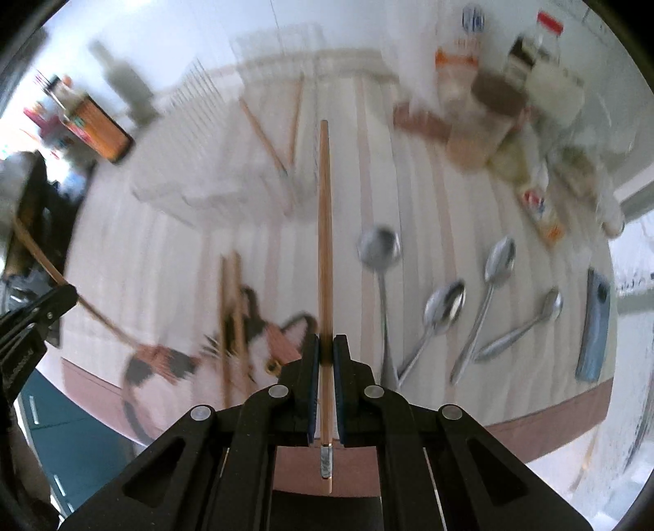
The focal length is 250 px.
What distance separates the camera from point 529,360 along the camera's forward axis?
0.704 ft

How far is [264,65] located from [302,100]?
0.09m

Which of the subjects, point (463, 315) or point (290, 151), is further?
point (290, 151)

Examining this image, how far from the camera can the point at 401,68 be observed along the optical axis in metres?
0.20

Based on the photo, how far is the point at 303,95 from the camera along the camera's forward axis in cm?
30.5

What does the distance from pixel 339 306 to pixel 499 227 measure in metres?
0.21

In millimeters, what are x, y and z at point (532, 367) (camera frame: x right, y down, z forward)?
(250, 107, 213)

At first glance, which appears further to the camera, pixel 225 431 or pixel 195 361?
pixel 195 361

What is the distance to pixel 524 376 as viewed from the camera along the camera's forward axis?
0.21 meters

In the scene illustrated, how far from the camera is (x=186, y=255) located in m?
0.28

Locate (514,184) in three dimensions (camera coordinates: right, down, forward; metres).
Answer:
(0.252, -0.125, 0.247)

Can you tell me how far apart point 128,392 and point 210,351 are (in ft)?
0.57

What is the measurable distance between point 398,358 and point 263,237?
192 mm

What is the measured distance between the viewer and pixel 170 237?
0.29 meters

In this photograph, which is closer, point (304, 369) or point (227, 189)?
point (304, 369)

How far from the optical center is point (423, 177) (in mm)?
265

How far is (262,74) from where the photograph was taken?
0.29 m

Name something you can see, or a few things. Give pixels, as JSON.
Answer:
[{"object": "clear plastic tray", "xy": [229, 171]}]
